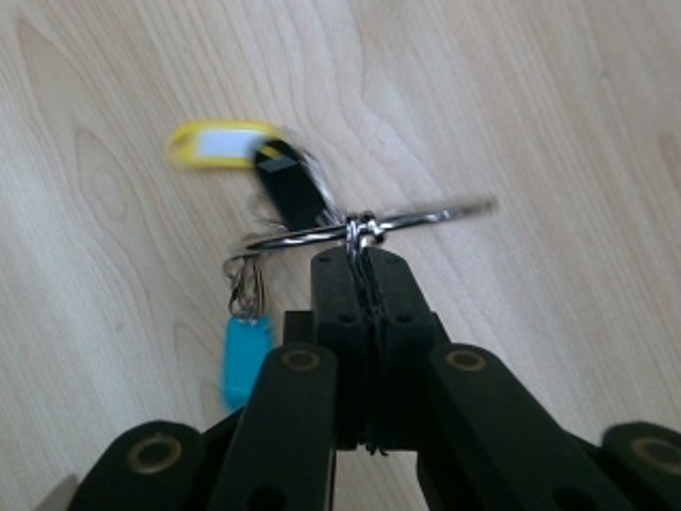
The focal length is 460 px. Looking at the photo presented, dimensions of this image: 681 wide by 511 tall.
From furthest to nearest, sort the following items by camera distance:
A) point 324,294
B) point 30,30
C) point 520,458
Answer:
1. point 30,30
2. point 324,294
3. point 520,458

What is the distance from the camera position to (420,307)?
86mm

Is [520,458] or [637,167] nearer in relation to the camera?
[520,458]

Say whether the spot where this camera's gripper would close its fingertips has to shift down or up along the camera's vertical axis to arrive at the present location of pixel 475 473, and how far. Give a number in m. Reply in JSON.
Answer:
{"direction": "down", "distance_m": 0.019}

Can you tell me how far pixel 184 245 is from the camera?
7.78 inches

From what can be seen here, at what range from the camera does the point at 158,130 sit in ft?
0.65

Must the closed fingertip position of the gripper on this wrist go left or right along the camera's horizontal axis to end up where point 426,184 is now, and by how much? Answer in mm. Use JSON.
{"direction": "right", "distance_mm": 34}

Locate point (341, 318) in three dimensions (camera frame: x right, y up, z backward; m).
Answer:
(0.000, -0.011, -0.083)

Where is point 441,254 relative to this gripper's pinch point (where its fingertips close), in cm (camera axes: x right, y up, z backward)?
(4.1, 0.7, -8.9)

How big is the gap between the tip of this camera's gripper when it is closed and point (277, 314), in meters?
0.09

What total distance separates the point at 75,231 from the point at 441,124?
16.6cm

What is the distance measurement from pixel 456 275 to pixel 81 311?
16.4 cm

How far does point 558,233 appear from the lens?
7.98 inches

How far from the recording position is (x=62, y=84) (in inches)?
7.72

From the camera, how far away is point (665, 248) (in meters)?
0.20

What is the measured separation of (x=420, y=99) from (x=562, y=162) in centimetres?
6.6

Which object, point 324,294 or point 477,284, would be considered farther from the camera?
point 477,284

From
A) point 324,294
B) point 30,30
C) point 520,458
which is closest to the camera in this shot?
point 520,458

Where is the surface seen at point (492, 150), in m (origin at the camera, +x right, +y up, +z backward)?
(0.065, 0.045, -0.201)

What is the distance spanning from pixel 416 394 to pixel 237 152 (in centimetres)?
14.7

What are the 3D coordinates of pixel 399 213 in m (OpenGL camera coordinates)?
(0.025, 0.018, -0.201)

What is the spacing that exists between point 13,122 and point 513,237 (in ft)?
0.74

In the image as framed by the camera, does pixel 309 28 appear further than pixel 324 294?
Yes

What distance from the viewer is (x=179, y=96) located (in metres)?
0.20

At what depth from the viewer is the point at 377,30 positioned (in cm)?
19.8

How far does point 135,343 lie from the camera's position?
197mm

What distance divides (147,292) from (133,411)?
53mm
